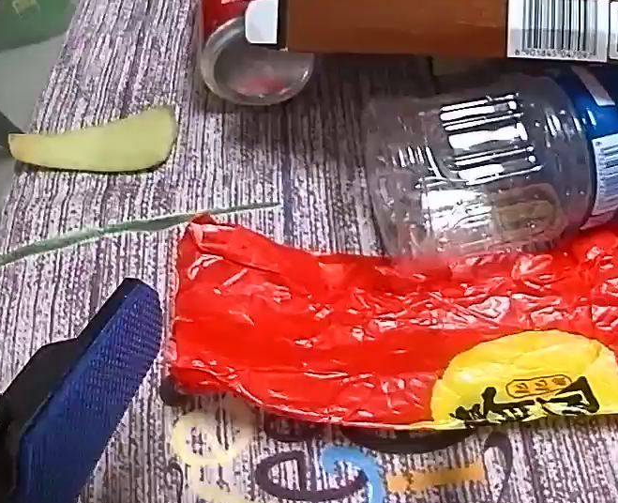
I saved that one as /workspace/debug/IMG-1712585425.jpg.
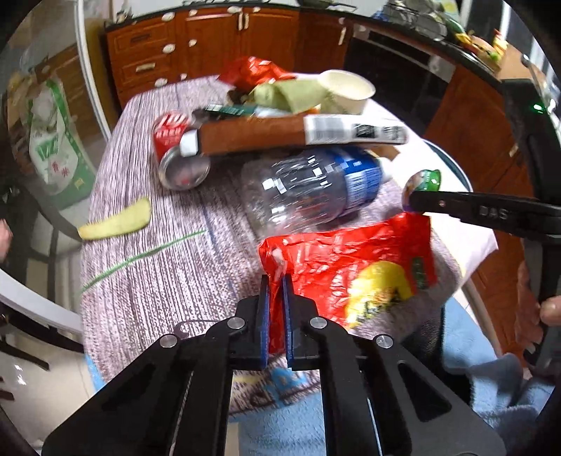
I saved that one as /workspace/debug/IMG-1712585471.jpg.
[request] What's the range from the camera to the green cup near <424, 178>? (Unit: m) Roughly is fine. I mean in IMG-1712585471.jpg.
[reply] Around 0.16 m.
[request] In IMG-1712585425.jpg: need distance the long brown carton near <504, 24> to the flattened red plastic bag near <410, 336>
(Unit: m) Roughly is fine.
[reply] The distance is about 0.11 m.
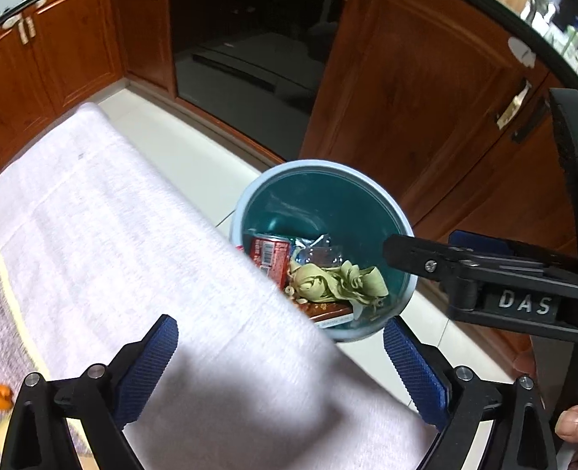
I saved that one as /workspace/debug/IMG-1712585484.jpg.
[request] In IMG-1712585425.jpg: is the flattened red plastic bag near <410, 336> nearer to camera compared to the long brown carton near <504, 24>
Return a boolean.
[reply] False
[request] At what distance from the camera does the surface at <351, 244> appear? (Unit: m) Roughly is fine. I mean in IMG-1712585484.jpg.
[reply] Around 0.44 m.
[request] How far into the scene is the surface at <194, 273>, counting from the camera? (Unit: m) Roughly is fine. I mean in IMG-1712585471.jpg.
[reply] It's 0.17 m away.
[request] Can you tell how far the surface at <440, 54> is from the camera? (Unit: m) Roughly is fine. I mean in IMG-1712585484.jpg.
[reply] Estimated at 0.31 m.
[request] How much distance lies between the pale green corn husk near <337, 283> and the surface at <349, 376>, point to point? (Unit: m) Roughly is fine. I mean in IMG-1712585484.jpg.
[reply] Just about 0.20 m.
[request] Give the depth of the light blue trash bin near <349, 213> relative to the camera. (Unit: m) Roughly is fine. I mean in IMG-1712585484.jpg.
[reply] The depth is 0.40 m.
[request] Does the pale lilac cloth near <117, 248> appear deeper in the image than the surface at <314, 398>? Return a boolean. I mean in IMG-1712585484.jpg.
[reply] True
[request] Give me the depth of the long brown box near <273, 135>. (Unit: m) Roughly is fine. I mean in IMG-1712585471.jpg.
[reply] That's 0.15 m.
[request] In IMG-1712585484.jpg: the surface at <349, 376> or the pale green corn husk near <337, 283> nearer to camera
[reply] The surface at <349, 376> is closer.
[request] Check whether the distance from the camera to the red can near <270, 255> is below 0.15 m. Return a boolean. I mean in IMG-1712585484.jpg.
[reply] False
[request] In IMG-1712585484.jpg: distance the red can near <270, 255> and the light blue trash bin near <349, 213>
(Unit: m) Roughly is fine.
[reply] I get 0.14 m.
